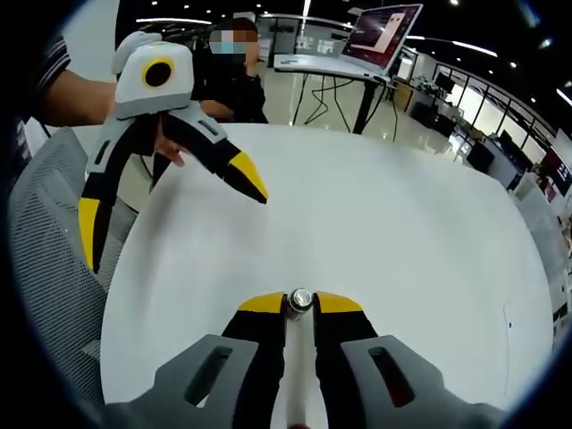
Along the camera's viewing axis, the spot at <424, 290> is 0.5 ft out.
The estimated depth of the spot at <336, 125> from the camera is 7.0 ft.
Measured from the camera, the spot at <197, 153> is 0.5 ft away.
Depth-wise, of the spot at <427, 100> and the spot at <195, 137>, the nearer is the spot at <195, 137>.
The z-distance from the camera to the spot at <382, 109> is 10.8 ft.
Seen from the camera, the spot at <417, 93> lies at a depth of 9.8 ft.
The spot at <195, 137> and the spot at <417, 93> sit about 15.9 ft from each other.
